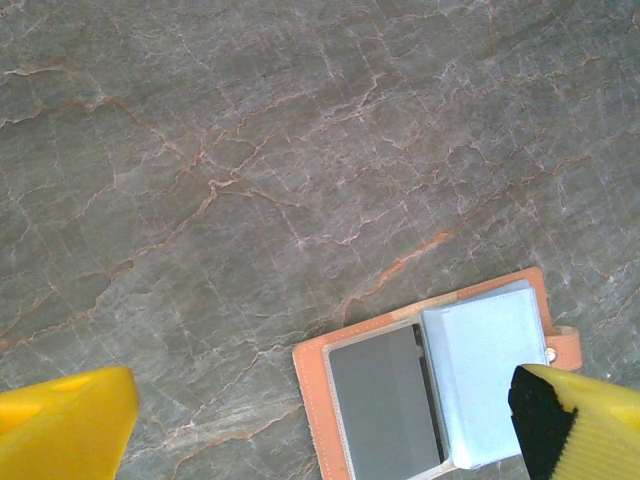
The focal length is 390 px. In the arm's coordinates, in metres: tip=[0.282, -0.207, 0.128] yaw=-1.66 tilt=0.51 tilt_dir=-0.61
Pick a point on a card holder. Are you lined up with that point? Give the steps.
Card holder: at (312, 360)
Where the gripper would land: (262, 306)
Error right in the image ≈ 0.024 m
Error up in the image ≈ -0.028 m
Image right, in the arm's axes = (cos(yaw), sin(yaw)) = (cos(-1.66), sin(-1.66)) = (-0.089, -0.996)
Image up, in the arm's axes = (-sin(yaw), cos(yaw)) = (0.996, -0.089)
Move = error right × image right + error up × image up = 0.024 × (-0.089, -0.996) + (-0.028) × (0.996, -0.089) = (-0.030, -0.021) m
Target = tip + move = (0.282, -0.207) + (-0.030, -0.021) = (0.252, -0.228) m
Length of the move = √((-0.030)² + (-0.021)²) = 0.037 m
Lined up (within 0.02 m)? 0.037 ≥ 0.02, so no
